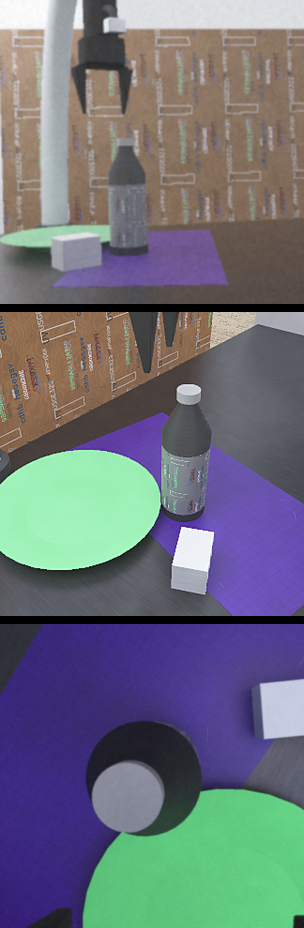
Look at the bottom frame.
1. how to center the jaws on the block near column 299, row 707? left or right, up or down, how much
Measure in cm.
right by 8.8 / up by 7.7
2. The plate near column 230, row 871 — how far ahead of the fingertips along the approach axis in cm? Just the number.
24.2
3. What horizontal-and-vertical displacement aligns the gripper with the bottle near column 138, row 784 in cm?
left by 1.9 / up by 3.8
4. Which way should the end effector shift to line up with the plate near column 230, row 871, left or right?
right
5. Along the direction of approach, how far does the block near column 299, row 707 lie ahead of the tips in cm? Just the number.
19.9
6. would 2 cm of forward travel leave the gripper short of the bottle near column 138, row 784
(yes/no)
yes
